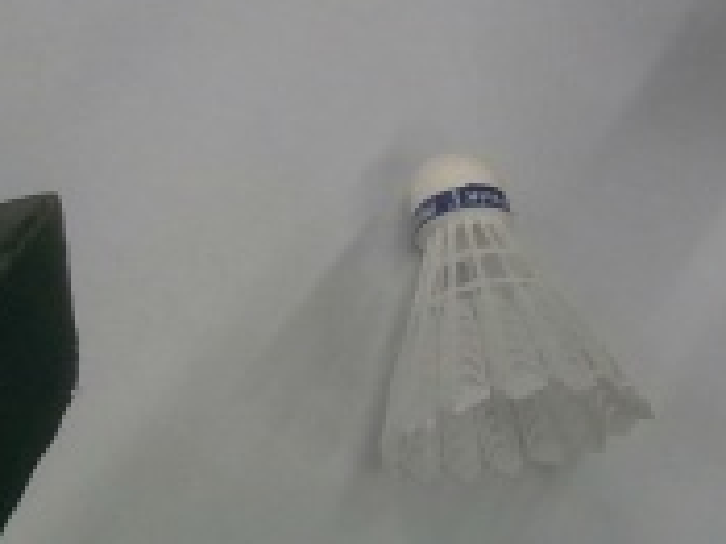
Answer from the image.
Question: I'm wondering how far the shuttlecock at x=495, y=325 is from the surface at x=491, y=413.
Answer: 5.0 cm

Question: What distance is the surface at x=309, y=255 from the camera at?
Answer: 23.7 cm

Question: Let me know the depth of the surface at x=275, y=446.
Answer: 22.1 cm

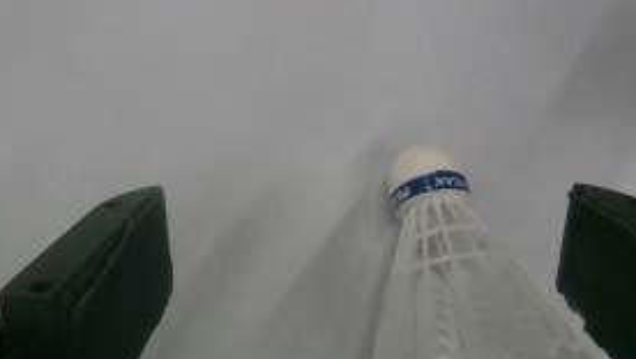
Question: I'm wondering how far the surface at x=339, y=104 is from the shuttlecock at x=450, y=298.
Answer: 8.4 cm

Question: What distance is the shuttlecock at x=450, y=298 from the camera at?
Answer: 13.0 cm

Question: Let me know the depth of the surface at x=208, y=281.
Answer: 15.4 cm

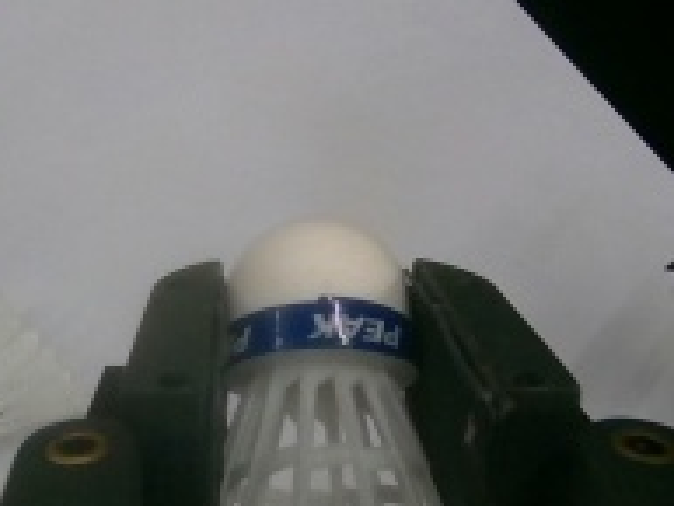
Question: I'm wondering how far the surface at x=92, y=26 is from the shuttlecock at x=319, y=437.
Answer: 39.3 cm

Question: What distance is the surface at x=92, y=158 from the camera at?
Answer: 39.2 cm

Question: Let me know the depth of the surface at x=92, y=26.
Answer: 42.6 cm

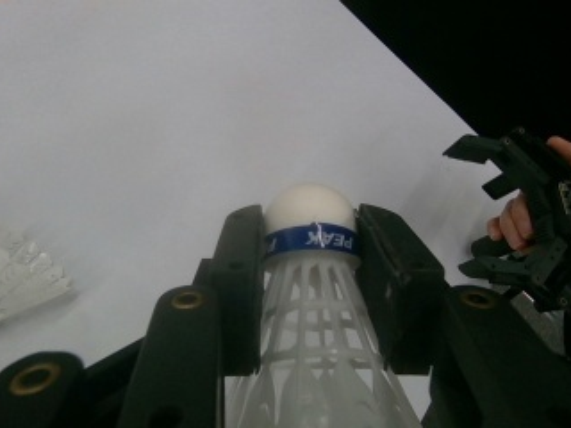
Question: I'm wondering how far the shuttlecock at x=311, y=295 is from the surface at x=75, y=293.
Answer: 22.9 cm

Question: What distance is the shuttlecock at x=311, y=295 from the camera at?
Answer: 9.2 cm

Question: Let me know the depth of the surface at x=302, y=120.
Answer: 39.2 cm

